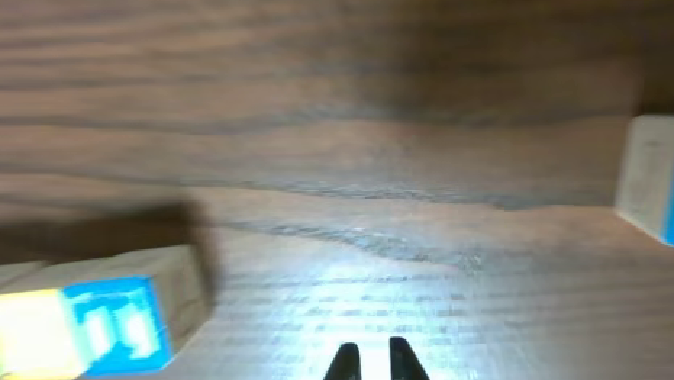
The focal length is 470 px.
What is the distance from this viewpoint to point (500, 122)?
142 mm

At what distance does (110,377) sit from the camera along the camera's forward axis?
18.7 centimetres

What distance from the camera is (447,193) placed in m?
0.149

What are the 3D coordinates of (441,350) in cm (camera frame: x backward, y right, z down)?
(-15.9, 3.6, 5.6)

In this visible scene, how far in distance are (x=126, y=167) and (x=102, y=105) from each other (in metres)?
0.022

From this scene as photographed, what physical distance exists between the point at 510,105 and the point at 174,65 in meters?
0.107

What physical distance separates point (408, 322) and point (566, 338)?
53mm

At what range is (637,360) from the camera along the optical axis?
0.484ft

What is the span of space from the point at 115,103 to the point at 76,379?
112mm

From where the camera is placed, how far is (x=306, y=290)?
0.164 metres

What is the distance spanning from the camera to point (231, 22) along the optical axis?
151mm

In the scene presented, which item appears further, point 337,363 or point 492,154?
point 492,154

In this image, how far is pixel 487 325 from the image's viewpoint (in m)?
0.154

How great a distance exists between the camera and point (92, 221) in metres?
0.174

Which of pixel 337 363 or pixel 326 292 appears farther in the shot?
pixel 326 292

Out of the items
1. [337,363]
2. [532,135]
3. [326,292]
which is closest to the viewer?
[337,363]

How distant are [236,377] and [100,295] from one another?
0.201 ft

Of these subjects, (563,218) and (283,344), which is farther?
(283,344)

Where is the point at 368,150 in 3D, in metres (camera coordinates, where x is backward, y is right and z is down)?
(-0.151, 0.010, -0.013)

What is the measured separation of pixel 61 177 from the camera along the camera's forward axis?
0.173m

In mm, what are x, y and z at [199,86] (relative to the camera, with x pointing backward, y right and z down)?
(-157, -45, -34)

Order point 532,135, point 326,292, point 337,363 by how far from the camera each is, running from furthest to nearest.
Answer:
point 326,292 > point 532,135 > point 337,363

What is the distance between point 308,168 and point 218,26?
53 mm
